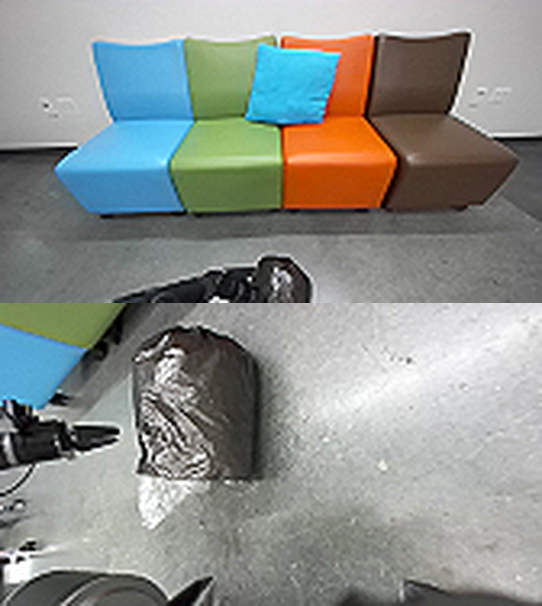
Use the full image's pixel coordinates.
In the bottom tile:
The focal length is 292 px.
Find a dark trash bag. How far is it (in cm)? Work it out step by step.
Pixel: (194, 407)
Endpoints: (194, 327), (194, 478)
Span in pixels = 478 - 327 = 151 px
Real span: about 29.0 cm
Distance from the camera = focal length * real span / span in pixels = 292 * 29.0 / 151 = 56.1 cm
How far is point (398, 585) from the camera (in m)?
0.466
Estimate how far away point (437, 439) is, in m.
0.448
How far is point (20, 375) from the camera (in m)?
1.130
